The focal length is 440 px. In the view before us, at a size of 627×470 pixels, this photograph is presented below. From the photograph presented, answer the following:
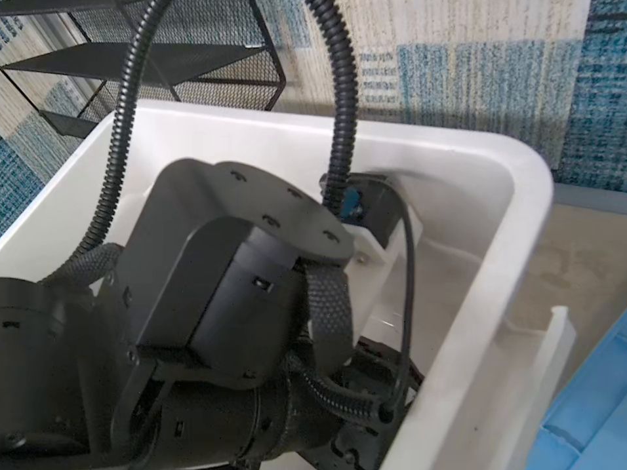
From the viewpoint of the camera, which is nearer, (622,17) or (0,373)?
(0,373)

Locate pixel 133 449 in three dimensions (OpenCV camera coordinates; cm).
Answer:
(-6.0, 6.8, 13.6)

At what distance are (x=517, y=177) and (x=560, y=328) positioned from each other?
64 millimetres

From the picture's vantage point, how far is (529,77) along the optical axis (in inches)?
15.70

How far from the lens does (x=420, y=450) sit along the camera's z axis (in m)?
0.158

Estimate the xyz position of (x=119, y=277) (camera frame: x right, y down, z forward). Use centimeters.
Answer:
(-6.8, 1.4, 14.4)

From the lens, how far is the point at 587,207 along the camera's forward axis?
42.4 cm

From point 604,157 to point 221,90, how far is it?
35.9 cm

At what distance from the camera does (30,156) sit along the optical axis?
63.5 cm

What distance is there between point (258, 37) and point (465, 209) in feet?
0.946

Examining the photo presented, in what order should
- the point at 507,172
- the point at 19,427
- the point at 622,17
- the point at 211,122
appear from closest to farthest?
the point at 19,427
the point at 507,172
the point at 211,122
the point at 622,17

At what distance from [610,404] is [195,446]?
0.869 feet

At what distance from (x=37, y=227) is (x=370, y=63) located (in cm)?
33.1

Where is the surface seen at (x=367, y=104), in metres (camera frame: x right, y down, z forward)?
(0.047, -0.121, 0.484)

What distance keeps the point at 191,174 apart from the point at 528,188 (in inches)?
5.66

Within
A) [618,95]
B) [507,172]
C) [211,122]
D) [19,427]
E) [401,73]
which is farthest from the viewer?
[401,73]

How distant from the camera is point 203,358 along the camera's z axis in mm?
138

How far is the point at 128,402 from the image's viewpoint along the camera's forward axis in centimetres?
12.9

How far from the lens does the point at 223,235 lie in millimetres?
125

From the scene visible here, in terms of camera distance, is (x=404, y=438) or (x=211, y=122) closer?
(x=404, y=438)

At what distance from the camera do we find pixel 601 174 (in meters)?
0.429

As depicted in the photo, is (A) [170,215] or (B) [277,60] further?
(B) [277,60]

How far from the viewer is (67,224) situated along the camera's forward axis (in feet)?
1.124
